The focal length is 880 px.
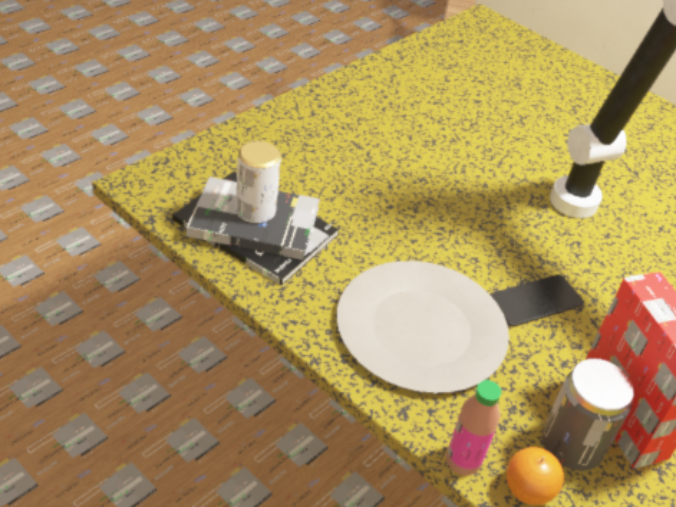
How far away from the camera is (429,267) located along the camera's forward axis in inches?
55.85

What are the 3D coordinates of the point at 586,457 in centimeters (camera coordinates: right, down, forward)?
(32.7, 26.8, 115.8)

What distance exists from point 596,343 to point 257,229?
0.55 m

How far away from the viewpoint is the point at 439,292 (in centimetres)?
139.2

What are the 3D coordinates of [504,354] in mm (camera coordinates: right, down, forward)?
(247, 149, 1302)

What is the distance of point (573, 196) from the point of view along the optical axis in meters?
1.56

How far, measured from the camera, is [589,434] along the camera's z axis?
112.5 centimetres

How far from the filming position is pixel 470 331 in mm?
1342

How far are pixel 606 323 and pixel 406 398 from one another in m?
0.29

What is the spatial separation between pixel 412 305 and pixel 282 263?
8.49 inches

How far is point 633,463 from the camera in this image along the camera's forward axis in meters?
1.20

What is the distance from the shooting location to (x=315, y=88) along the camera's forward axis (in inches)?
70.21

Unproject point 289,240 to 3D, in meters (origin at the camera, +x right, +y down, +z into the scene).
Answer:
(-0.077, -0.021, 1.398)

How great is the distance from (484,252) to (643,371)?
1.316ft

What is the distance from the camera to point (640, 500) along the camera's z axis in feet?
3.82

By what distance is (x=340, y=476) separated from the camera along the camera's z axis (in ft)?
6.87
